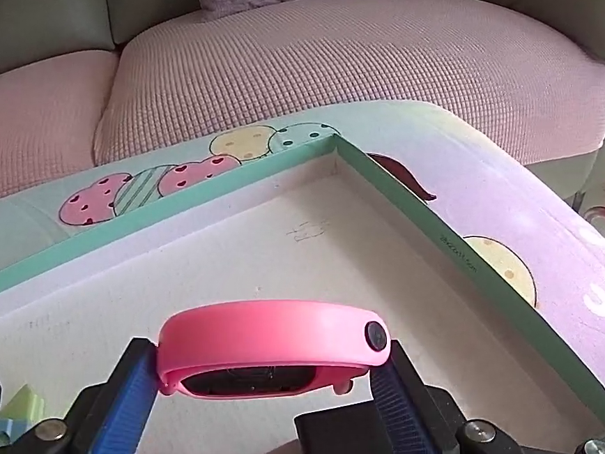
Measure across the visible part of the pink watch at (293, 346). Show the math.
True size ≈ 6.0 cm
Edges: (156, 354), (390, 341)
Size in the image = sqrt((390 - 156)^2 + (354 - 341)^2) = 234 px
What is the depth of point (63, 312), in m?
0.23
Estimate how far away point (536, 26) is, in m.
0.54
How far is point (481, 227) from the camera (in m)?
0.23
